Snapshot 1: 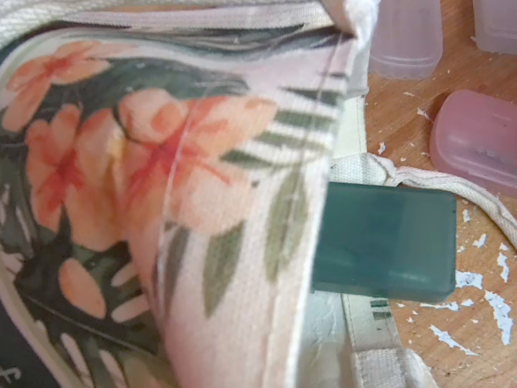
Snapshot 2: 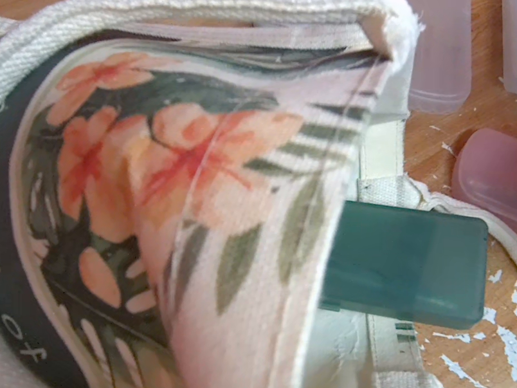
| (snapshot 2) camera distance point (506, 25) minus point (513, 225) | 9.6 cm |
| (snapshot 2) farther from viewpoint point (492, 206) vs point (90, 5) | point (492, 206) |
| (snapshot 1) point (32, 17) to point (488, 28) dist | 39.5 cm |
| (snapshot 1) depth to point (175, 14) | 14.8 cm |
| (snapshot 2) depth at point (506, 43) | 44.8 cm |
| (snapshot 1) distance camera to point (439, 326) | 30.8 cm |
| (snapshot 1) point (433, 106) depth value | 39.4 cm |
